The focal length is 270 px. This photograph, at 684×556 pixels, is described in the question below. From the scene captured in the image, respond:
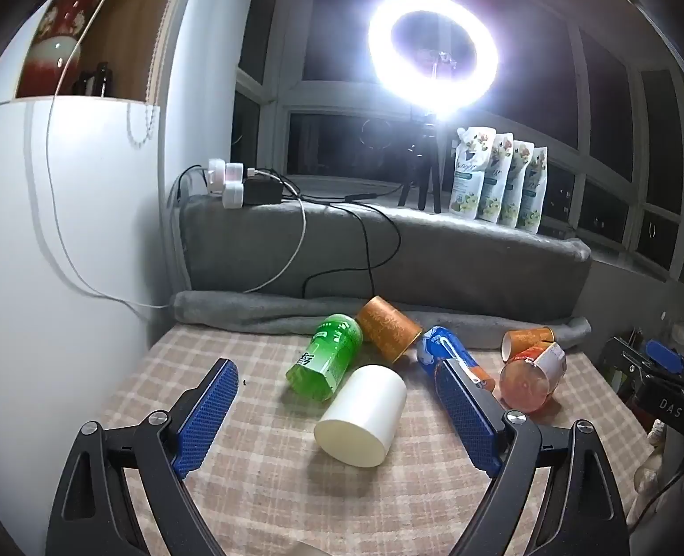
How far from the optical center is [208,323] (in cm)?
41.8

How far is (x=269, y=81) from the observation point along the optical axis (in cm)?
89.6

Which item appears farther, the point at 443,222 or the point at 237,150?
the point at 237,150

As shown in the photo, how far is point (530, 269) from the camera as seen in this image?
0.428 m

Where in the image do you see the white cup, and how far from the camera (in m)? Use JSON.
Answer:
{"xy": [362, 417], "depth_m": 0.217}

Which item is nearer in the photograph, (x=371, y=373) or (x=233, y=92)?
(x=371, y=373)

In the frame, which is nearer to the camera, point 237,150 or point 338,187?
point 237,150

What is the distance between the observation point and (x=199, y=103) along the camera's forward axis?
44.8 cm

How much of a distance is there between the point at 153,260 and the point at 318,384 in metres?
0.379

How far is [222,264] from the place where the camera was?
0.451 meters

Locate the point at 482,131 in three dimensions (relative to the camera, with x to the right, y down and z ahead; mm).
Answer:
(321, -335, 496)

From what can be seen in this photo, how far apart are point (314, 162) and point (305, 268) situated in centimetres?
84.4

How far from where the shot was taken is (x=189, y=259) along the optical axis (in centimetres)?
44.7

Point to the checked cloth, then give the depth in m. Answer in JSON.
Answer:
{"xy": [263, 488], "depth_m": 0.193}

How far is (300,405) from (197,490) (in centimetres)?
16.4

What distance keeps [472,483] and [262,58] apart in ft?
4.519

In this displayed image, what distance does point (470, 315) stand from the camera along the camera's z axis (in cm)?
43.9

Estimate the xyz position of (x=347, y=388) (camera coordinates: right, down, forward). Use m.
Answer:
(0.006, 0.113, 0.261)

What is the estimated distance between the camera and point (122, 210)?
0.315m
